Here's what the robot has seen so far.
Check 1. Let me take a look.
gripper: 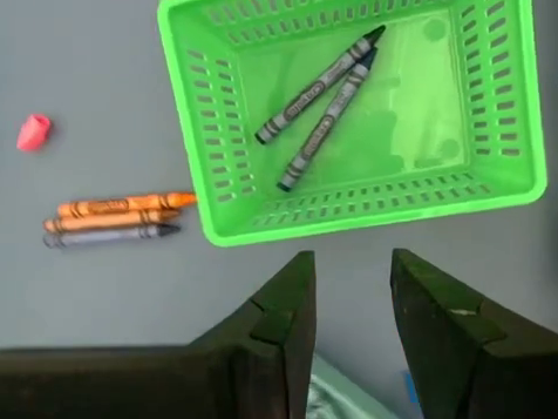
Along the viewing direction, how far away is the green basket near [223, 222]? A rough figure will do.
19 cm
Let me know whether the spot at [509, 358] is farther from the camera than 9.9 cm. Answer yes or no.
no
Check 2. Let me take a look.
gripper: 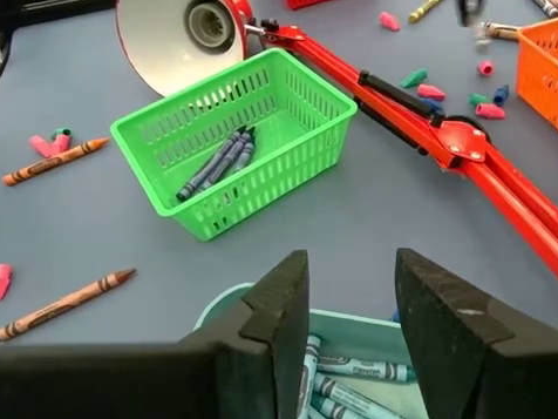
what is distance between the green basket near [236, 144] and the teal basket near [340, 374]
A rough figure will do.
20 cm
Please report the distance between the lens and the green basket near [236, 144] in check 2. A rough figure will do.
33 cm
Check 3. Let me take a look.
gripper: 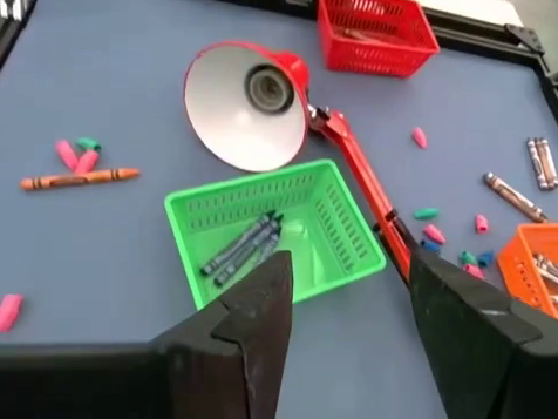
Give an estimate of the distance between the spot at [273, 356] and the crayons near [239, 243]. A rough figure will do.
27 cm
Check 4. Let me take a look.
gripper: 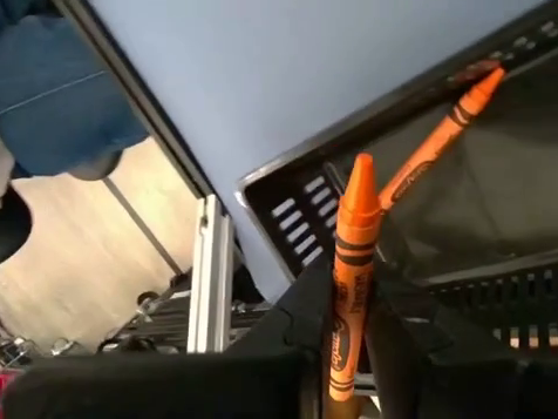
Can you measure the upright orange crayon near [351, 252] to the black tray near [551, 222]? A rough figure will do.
14 cm
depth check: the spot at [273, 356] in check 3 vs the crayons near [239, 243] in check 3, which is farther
the crayons near [239, 243] in check 3
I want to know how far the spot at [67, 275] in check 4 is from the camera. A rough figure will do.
177 cm
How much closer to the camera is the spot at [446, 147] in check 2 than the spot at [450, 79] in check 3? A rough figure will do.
29 cm
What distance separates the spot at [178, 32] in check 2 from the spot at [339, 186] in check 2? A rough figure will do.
24 cm
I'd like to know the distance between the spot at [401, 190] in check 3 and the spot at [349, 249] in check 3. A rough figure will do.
12 cm
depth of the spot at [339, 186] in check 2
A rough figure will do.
30 cm
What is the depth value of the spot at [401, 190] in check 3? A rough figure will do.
42 cm
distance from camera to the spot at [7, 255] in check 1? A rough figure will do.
28 cm
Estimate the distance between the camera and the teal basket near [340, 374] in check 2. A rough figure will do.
21 cm
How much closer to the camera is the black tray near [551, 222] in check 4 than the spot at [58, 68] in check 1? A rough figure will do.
9 cm
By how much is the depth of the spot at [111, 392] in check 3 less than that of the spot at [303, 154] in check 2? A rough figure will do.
23 cm
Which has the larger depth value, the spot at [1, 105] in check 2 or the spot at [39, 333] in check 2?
the spot at [1, 105] in check 2
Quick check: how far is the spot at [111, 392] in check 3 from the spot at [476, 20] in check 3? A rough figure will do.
75 cm
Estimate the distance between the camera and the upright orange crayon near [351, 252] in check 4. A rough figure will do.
8 cm
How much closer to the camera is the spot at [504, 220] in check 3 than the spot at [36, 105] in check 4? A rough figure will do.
11 cm
